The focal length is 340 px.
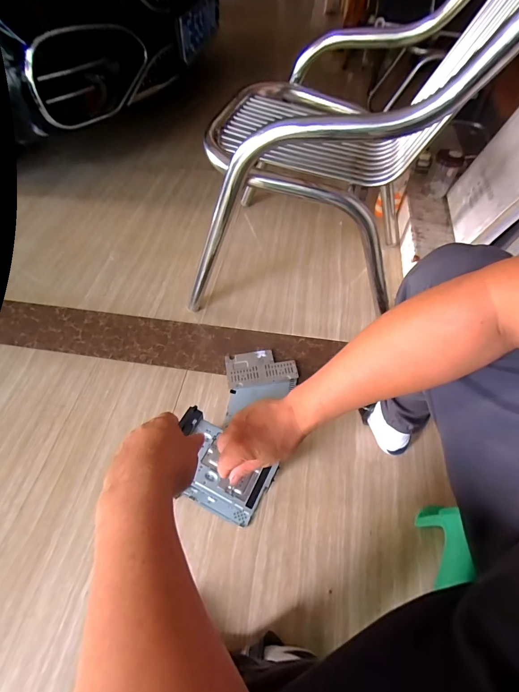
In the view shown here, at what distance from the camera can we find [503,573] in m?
0.350

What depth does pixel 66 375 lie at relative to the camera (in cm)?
87.7

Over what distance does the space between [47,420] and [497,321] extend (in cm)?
89.7

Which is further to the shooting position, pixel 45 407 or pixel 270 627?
pixel 45 407

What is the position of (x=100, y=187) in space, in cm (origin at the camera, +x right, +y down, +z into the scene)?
(-67.7, -67.5, 142.9)

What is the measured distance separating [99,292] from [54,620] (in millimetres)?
794

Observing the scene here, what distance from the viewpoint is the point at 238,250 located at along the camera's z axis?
1152 millimetres

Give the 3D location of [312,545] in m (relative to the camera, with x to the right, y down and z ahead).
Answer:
(0.103, 0.387, 0.652)

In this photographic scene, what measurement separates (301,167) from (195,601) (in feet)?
2.304

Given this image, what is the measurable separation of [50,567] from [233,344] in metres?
0.603

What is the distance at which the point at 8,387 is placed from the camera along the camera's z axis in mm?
859

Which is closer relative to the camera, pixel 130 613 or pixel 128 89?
pixel 130 613

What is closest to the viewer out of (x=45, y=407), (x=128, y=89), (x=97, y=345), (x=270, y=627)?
(x=270, y=627)

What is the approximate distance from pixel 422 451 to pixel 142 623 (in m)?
0.729

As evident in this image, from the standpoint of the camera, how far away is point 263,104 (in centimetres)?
84.0

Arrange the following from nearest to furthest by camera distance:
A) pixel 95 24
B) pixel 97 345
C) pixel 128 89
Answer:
pixel 97 345 < pixel 95 24 < pixel 128 89

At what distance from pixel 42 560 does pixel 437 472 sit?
82.6 cm

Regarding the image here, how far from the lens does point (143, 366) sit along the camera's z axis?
0.890m

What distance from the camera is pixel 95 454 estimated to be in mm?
762

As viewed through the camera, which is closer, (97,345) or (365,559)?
(365,559)

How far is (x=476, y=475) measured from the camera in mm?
382

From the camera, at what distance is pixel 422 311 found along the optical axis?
1.036ft

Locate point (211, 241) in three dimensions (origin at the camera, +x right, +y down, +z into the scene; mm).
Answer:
(-105, -231, 740)
